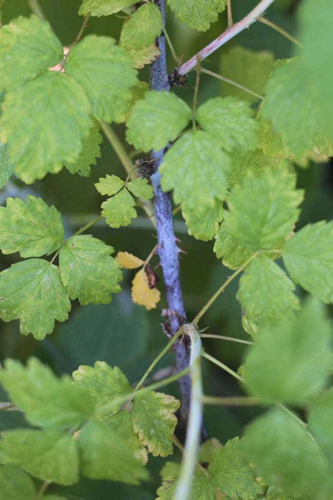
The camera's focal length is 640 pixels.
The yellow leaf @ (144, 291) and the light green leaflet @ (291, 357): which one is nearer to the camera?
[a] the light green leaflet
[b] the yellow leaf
a
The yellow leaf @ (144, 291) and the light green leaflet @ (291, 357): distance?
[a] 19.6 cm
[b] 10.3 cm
a
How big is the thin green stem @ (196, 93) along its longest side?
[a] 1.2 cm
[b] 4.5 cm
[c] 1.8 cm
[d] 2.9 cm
b
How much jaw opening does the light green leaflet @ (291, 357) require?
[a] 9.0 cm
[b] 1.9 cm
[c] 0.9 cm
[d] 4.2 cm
d
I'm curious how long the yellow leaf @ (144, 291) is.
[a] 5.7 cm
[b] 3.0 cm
b
